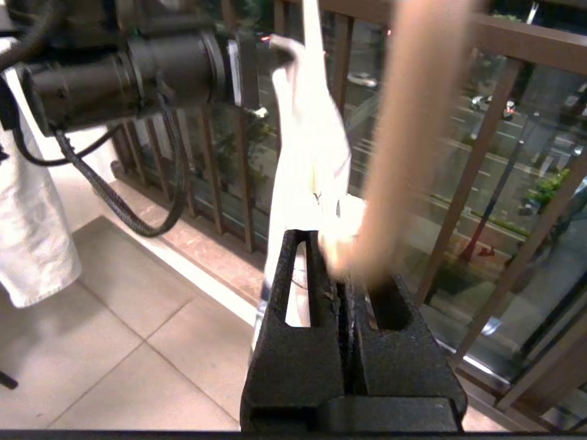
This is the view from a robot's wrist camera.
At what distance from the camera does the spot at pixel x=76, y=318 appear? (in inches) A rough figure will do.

Maybe 58 in.

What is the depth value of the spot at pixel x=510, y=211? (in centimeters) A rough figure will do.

Roughly 64 cm from the viewpoint.

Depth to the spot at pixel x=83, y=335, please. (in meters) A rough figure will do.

Depth: 1.42 m.

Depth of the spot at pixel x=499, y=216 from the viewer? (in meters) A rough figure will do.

Roughly 0.65 m.

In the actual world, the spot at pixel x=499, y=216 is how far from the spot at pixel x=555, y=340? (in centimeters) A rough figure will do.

About 25 cm.

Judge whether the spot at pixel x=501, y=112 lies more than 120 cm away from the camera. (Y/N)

N

